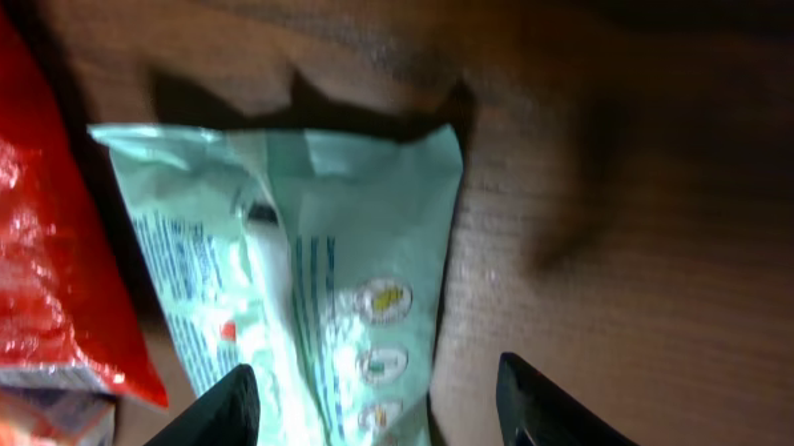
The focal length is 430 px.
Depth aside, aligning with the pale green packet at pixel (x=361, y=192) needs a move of 0.1 cm left and 4.3 cm up.
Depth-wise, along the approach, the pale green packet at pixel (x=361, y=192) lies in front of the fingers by 1.2 cm.
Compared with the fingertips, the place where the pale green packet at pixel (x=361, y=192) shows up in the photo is higher.
